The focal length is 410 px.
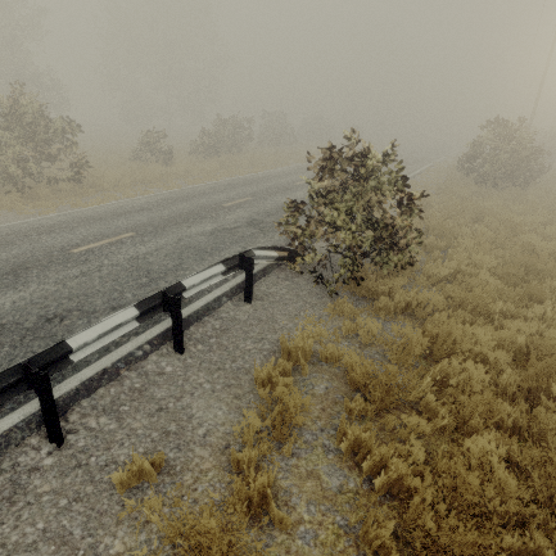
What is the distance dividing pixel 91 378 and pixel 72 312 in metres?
1.78

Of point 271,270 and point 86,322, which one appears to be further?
point 271,270

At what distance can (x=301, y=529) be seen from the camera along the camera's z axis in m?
3.33

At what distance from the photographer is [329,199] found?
24.6 ft

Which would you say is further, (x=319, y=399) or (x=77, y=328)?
(x=77, y=328)

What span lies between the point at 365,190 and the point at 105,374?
5112 mm

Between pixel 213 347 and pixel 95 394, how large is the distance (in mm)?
1691

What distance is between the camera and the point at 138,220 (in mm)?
11635

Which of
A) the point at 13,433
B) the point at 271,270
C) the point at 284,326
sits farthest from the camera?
the point at 271,270

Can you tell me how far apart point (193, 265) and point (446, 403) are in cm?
552

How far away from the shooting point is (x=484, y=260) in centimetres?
908

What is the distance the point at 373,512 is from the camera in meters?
3.25

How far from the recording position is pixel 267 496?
3419mm

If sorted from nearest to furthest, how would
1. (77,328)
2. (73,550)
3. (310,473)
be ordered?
(73,550), (310,473), (77,328)

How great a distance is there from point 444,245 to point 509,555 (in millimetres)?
8730

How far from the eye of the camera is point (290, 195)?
16.1 m

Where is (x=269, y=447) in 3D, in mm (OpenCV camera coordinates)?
(-90, 1753, 4171)

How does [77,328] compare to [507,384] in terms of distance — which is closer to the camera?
[507,384]

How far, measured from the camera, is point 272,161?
2780 centimetres

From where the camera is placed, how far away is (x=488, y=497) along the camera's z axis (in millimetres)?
3549

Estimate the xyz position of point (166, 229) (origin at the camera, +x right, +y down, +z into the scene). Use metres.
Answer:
(-2.88, -1.25, 10.84)

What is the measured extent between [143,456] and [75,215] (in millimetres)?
10317
